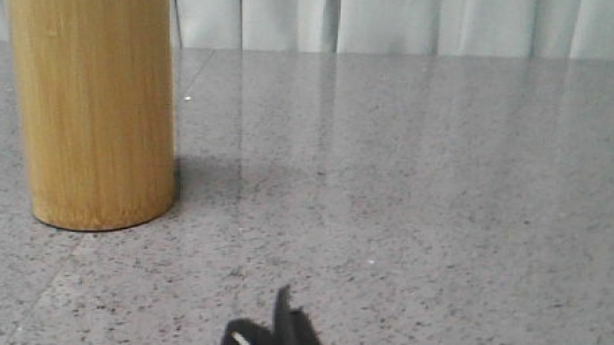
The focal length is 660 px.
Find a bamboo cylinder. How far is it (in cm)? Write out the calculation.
Position in the image: (89, 19)
Edges: (17, 97), (172, 91)
Size in the image = √((172 − 17)² + (97 − 91)²) = 155 px
Actual size ≈ 7.8 cm
Distance = focal length × actual size / size in the image = 660 × 7.8 / 155 = 33.2 cm
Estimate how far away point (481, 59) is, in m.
0.72
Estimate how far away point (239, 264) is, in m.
0.32
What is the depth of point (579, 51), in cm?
72.3
